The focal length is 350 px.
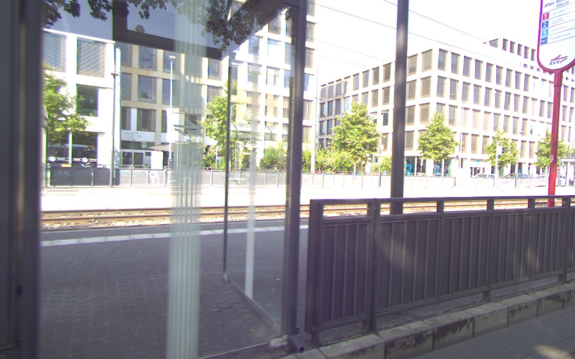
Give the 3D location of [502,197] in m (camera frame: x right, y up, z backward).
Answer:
(12.48, -1.02, -20.03)

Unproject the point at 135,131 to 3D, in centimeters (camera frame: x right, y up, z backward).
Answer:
(-1777, 543, -4219)

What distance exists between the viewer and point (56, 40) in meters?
1.68

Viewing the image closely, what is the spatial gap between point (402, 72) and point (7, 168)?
2.60 m

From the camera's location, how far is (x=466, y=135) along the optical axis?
176 ft

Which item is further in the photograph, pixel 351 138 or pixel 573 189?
pixel 351 138

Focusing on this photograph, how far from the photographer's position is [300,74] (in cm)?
233

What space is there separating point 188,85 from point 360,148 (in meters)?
33.1

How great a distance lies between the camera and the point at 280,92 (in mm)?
2239

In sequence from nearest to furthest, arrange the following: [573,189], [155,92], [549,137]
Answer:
1. [573,189]
2. [155,92]
3. [549,137]

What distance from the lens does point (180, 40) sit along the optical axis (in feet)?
6.31

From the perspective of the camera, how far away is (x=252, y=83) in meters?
2.86

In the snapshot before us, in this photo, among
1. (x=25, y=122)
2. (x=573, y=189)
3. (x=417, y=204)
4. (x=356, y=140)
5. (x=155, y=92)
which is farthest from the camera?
(x=155, y=92)

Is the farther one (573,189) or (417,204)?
(573,189)

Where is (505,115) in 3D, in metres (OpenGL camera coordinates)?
(37.37, 10.58, -58.68)

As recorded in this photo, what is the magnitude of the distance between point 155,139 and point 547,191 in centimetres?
3935

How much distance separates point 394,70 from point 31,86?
2408 millimetres

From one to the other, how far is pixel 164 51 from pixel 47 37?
49 centimetres

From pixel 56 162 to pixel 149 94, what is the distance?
4495 centimetres

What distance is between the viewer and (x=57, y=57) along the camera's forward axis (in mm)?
1621

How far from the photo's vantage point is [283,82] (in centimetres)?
221

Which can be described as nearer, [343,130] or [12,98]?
[12,98]

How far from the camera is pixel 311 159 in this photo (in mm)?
33873
